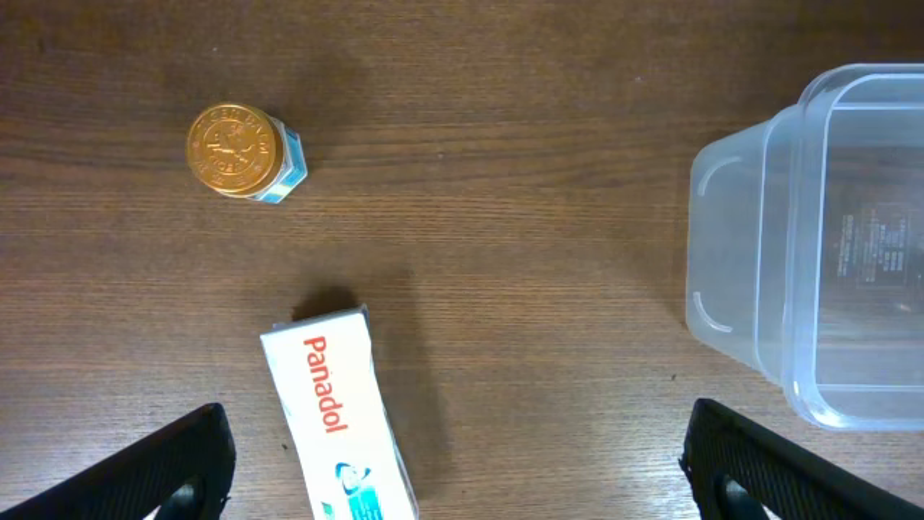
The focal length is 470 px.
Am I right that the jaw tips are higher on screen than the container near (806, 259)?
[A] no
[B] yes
[A] no
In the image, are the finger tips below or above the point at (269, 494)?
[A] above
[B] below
[A] above
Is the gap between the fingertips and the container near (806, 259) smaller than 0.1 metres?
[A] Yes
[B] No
[B] No
